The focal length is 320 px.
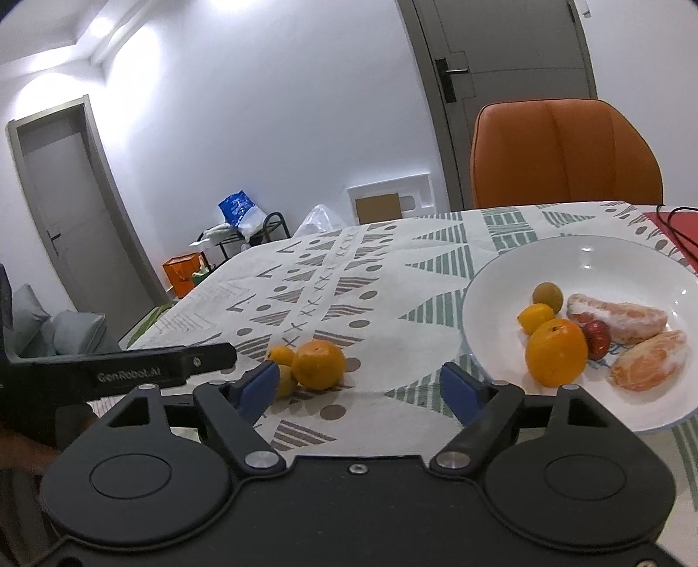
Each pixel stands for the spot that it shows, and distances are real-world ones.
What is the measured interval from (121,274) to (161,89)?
1513 mm

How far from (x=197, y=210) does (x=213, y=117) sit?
0.70m

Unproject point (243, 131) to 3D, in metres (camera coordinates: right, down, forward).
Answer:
(-0.696, -0.941, 1.718)

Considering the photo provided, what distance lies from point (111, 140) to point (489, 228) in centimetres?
290.4

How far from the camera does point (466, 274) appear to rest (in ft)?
1.02

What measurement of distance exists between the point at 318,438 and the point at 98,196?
288.1cm

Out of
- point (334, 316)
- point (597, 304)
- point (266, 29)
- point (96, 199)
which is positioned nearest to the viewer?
point (597, 304)

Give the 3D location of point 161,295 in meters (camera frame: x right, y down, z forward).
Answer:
(-1.715, 0.060, 2.462)

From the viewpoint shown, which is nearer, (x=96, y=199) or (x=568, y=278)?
(x=568, y=278)

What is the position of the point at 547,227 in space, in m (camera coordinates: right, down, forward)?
(0.233, -0.075, 0.349)

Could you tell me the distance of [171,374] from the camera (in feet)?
0.50

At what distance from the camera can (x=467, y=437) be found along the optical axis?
0.06m

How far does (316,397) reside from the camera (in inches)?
9.10

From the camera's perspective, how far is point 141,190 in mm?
2164

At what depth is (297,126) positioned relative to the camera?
64.00 inches

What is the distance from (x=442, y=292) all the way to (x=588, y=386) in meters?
0.16

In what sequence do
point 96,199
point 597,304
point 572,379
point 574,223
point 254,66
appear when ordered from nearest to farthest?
1. point 572,379
2. point 597,304
3. point 574,223
4. point 254,66
5. point 96,199

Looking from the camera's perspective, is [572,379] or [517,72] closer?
[572,379]

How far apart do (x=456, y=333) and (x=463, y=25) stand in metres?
1.60

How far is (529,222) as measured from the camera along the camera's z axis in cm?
37.8

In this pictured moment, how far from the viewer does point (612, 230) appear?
0.30m

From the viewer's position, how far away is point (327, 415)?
21.3 centimetres

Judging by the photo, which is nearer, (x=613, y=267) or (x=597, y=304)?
(x=597, y=304)
